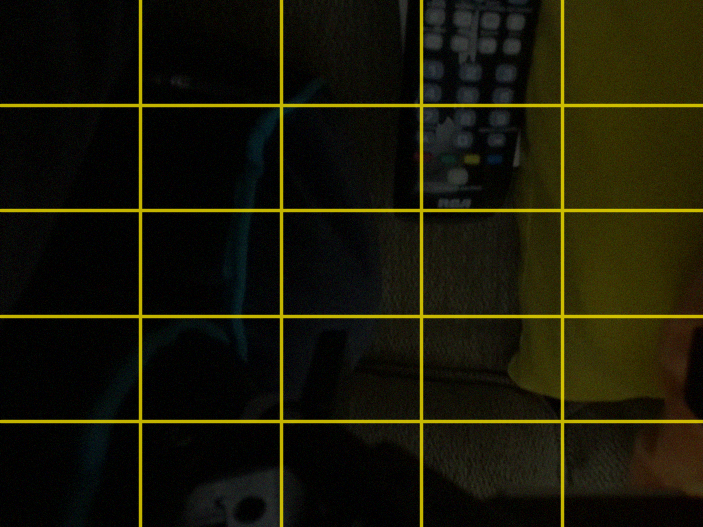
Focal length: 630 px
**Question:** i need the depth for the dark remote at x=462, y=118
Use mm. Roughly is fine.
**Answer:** 241

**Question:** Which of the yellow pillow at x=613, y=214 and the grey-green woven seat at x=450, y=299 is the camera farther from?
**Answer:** grey-green woven seat

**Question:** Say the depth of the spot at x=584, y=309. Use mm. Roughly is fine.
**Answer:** 229

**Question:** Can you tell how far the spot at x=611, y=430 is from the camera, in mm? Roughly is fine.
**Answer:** 321

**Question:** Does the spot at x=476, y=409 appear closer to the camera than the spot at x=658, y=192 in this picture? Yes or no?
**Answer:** No

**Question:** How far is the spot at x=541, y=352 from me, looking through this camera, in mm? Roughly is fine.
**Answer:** 281

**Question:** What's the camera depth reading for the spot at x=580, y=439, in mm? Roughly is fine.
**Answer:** 323

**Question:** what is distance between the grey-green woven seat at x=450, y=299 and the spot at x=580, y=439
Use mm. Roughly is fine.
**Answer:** 103

